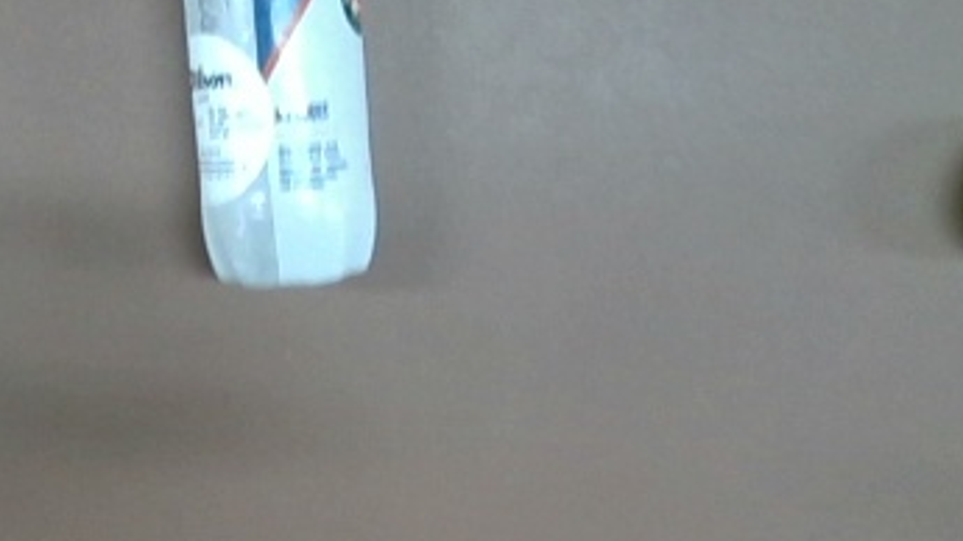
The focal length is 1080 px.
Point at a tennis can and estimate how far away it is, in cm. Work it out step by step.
Location: (274, 9)
Opposite edges: (184, 18), (351, 7)
Size in the image = √((351 - 184)² + (18 - 7)²) = 167 px
True size ≈ 6.9 cm
Depth = focal length × true size / size in the image = 1080 × 6.9 / 167 = 44.6 cm
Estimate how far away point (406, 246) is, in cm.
51.7
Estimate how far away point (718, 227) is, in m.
0.517
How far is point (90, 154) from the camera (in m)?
0.503
